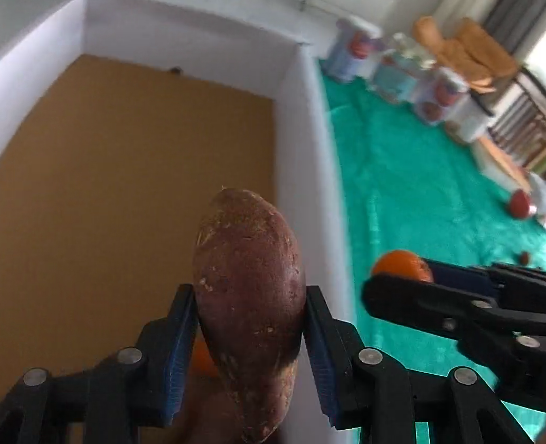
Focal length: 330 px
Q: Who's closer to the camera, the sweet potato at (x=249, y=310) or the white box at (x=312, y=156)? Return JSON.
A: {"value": "sweet potato"}
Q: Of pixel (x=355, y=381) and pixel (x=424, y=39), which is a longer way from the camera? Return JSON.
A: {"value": "pixel (x=424, y=39)"}
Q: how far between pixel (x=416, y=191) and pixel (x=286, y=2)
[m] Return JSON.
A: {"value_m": 2.388}
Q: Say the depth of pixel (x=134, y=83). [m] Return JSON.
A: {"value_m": 0.350}
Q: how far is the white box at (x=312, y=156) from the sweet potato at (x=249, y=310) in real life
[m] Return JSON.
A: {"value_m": 0.195}
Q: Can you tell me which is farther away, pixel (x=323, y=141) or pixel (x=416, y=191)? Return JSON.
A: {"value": "pixel (x=416, y=191)"}
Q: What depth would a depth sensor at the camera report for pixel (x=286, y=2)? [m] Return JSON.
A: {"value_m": 2.157}
